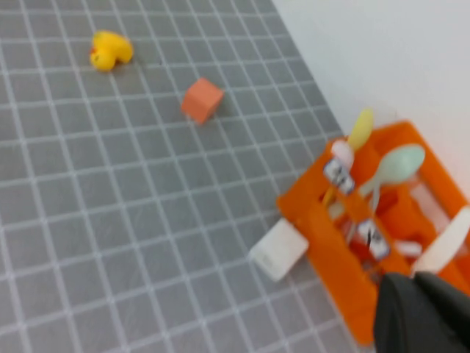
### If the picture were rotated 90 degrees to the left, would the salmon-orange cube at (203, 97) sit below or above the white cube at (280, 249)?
Below

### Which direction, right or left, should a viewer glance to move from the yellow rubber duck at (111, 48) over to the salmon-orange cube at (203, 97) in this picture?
Right

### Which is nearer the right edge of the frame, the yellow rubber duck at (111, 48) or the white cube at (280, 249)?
The white cube

